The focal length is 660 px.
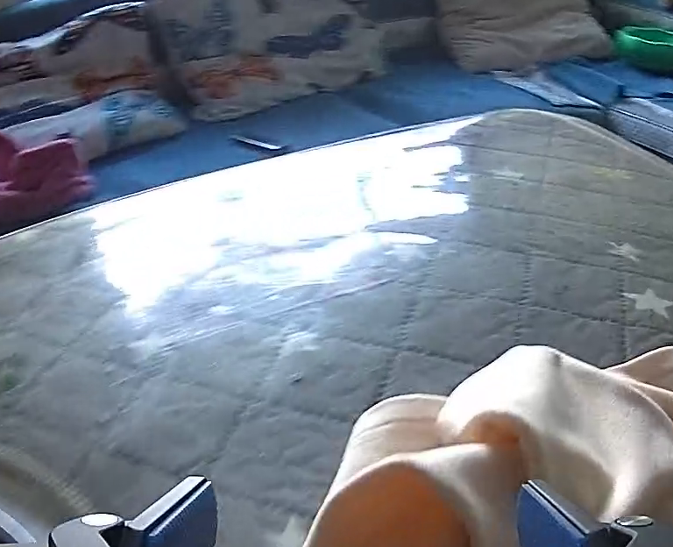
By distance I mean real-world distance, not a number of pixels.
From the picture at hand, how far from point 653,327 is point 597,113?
1436 millimetres

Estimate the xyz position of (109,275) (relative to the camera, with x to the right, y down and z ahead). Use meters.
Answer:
(-0.140, 0.000, 0.385)

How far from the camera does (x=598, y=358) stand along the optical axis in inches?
11.73

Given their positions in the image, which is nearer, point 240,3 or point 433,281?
point 433,281

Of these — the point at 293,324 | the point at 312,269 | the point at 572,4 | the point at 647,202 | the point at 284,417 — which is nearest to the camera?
the point at 284,417

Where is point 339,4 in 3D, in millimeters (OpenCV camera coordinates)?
(2, -767, 1751)

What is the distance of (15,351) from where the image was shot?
328 mm

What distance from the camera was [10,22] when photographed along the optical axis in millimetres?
1487

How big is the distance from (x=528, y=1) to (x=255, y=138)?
3.661 feet

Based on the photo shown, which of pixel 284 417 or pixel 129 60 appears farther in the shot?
pixel 129 60

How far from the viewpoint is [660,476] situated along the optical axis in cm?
19.7

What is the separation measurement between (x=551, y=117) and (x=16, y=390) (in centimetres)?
50.2

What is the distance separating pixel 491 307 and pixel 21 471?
24.6cm

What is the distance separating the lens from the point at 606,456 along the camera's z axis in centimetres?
20.9

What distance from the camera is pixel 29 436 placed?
0.897 ft

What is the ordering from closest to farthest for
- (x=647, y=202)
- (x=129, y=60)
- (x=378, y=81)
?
(x=647, y=202)
(x=129, y=60)
(x=378, y=81)

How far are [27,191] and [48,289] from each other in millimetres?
937

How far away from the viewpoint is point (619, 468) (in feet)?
0.67

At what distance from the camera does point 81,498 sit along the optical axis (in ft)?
0.80

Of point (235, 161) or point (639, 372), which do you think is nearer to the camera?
point (639, 372)

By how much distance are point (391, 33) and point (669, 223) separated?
1.70 metres

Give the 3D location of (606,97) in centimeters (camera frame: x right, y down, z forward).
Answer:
(71.9, -48.7, 161.1)

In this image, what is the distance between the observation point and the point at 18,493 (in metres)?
0.25
